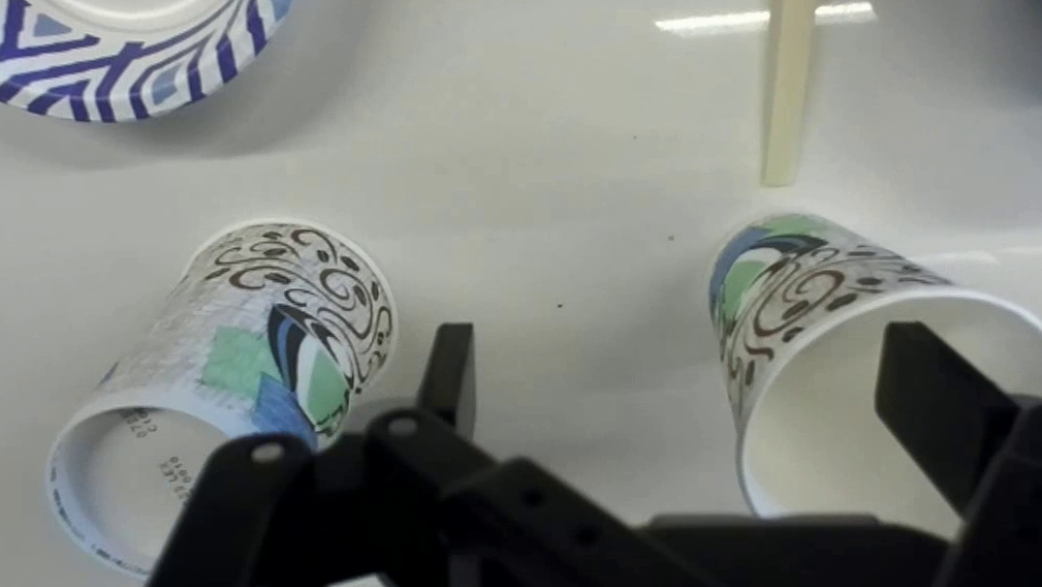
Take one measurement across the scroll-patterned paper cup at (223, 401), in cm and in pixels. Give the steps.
True size: about 12.9 cm
Opposite edges: (102, 559), (347, 241)
Size in pixels = sqrt((347 - 102)^2 + (559 - 241)^2) = 401 px
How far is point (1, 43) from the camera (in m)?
0.244
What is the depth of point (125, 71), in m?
0.248
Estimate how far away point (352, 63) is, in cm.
27.0
